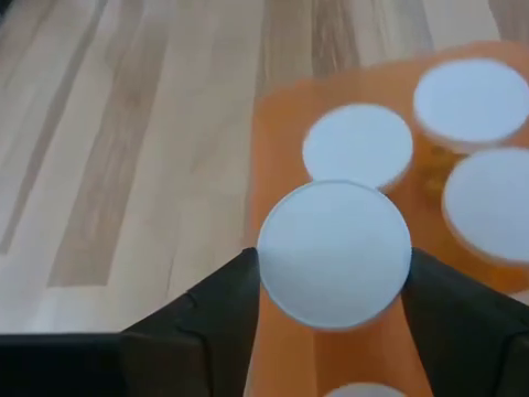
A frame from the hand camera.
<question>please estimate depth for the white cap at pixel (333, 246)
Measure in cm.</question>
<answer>approximately 10.1 cm</answer>
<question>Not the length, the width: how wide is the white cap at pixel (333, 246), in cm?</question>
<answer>approximately 4.2 cm</answer>
